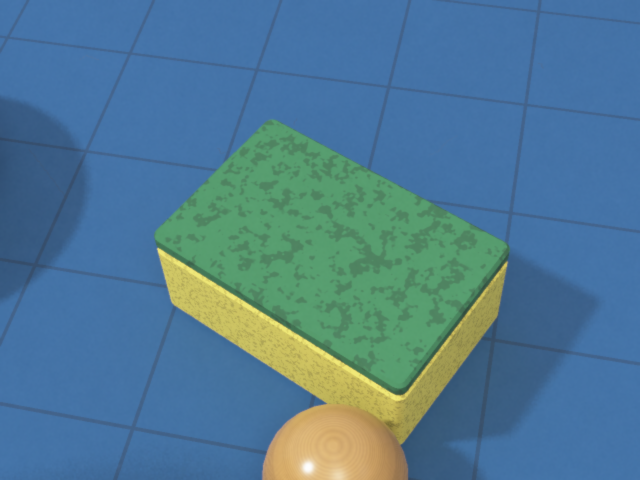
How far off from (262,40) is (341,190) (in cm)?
11.9

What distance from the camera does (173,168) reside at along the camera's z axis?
0.386 meters

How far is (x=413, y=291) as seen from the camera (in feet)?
1.001

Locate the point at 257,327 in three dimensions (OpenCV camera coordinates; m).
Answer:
(-0.019, 0.026, 0.318)

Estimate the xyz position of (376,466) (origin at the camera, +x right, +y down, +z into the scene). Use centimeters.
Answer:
(1.5, 5.9, 27.6)

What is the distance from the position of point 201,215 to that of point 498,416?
0.108 metres

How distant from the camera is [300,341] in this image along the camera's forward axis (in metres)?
0.306

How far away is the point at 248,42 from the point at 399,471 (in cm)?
20.4

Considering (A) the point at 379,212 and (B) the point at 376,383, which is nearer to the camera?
(B) the point at 376,383

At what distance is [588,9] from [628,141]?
0.070m

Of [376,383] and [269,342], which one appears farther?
[269,342]

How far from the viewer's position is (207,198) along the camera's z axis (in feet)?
1.075

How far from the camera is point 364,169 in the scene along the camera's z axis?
1.090 ft

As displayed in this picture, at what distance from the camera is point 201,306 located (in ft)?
1.097

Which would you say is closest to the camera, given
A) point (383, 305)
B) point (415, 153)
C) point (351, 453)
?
point (351, 453)

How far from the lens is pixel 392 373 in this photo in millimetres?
290

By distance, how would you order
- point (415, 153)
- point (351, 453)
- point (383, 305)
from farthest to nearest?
point (415, 153)
point (383, 305)
point (351, 453)

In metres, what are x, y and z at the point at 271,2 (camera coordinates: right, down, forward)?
(-0.020, -0.097, 0.436)

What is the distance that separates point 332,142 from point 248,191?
0.070 m

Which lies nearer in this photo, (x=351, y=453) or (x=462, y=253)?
(x=351, y=453)

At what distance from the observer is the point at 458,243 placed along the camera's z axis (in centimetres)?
31.4

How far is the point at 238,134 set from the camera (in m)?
0.394

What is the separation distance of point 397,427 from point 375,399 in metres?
0.012
